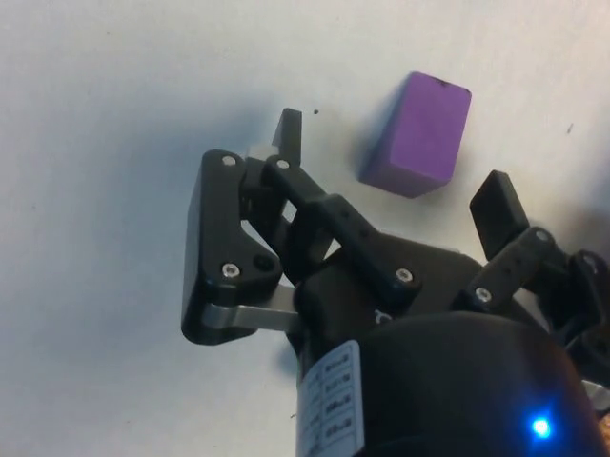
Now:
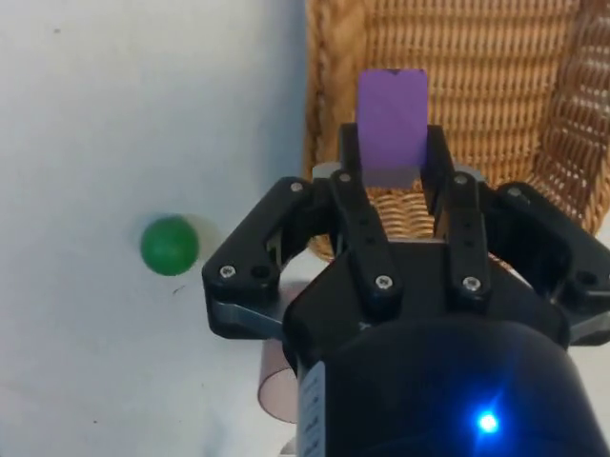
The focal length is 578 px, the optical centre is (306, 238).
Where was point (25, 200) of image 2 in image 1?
[165, 285]
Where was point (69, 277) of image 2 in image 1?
[172, 376]
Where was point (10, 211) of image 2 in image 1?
[138, 293]
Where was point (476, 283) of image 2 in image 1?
moved
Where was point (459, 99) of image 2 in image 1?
out of view
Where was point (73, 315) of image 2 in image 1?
[155, 415]
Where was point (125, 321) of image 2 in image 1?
[215, 432]
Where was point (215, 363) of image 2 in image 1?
out of view
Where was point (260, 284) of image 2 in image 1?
moved
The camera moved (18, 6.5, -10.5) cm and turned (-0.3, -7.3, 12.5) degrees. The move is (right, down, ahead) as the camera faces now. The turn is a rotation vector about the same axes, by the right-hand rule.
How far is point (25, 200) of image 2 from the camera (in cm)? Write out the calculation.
In image 1: (165, 285)
Lens distortion: small
Without the rotation = (165, 285) rotated by (0.3, 7.3, -12.5) degrees = (253, 302)
Shift in x = 253 - 25 = 228 px
Pixels from centre = 253 - 306 = -53 px
Depth = (focal length * move right - pixels from centre * move ahead) / shift = (578 * 18 - (-53) * (-10.5)) / 228 = (10404 - 556.5) / 228 = 9847.5 / 228 = 43.2 cm
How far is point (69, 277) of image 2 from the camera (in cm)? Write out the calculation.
In image 1: (172, 376)
Lens distortion: small
Without the rotation = (172, 376) rotated by (0.3, 7.3, -12.5) degrees = (279, 388)
Shift in x = 279 - 69 = 210 px
Pixels from centre = 279 - 306 = -27 px
Depth = (focal length * move right - pixels from centre * move ahead) / shift = (578 * 18 - (-27) * (-10.5)) / 210 = (10404 - 283.5) / 210 = 10120.5 / 210 = 48.2 cm
